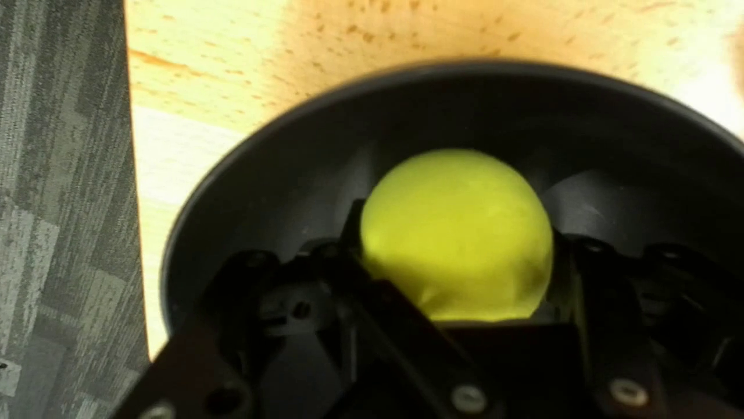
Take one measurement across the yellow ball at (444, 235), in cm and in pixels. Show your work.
True size ~ 5.7 cm
Opposite edges: (361, 235), (551, 235)
Apparent size = 551 - 361 = 190 px
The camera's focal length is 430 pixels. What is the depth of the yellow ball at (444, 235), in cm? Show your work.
Depth = focal length * true size / apparent size = 430 * 5.7 / 190 = 12.9 cm
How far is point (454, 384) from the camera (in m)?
0.069
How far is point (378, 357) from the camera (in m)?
0.083
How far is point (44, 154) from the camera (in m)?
1.196
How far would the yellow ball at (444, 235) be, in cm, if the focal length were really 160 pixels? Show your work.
Depth = focal length * true size / apparent size = 160 * 5.7 / 190 = 4.8 cm
